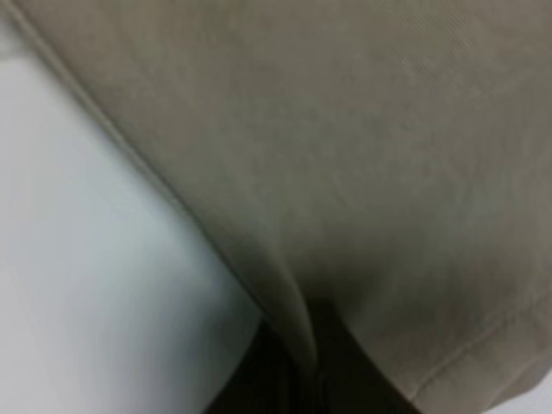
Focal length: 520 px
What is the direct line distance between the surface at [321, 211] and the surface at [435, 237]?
I get 3.0 centimetres.
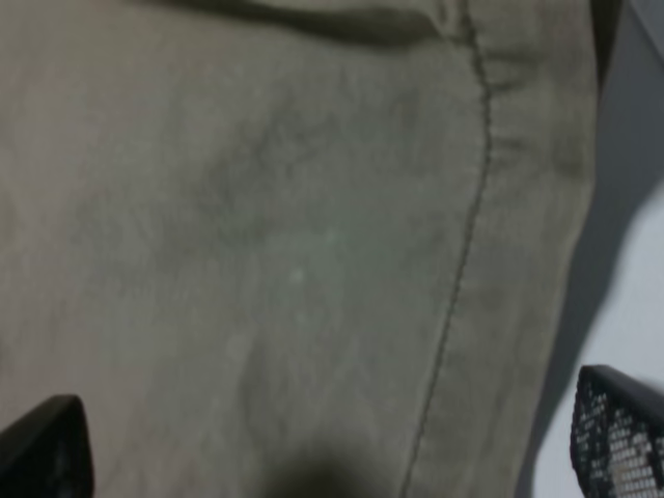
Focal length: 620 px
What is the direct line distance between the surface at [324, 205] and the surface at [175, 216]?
I get 4.5 centimetres.
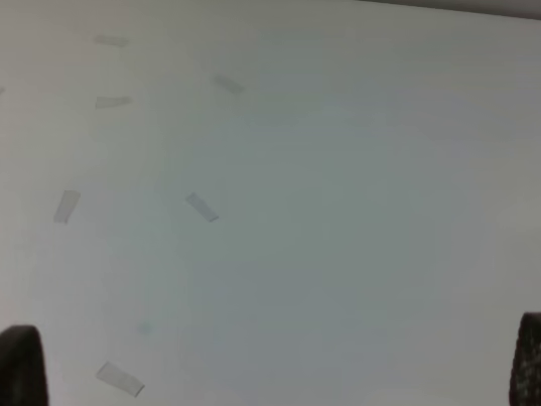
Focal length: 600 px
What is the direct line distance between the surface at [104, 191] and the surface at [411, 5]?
I get 39.3 centimetres.
